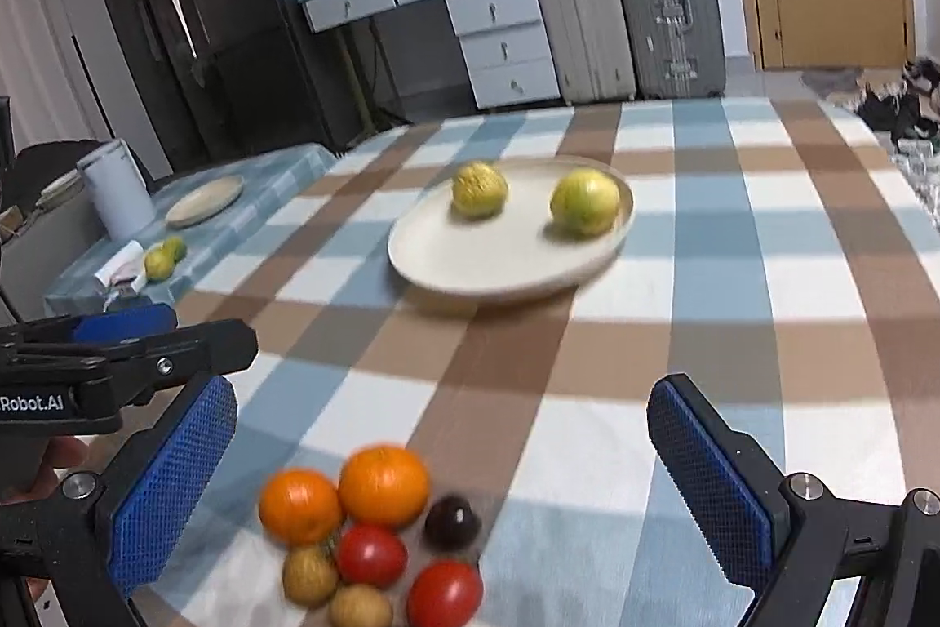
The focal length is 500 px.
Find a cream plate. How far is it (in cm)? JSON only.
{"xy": [511, 255], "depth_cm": 38.3}
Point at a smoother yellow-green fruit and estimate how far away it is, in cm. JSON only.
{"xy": [583, 204], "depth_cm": 35.2}
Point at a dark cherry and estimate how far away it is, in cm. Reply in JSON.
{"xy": [452, 525], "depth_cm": 19.0}
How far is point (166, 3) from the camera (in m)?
2.199
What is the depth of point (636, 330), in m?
0.283
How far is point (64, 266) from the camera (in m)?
1.071
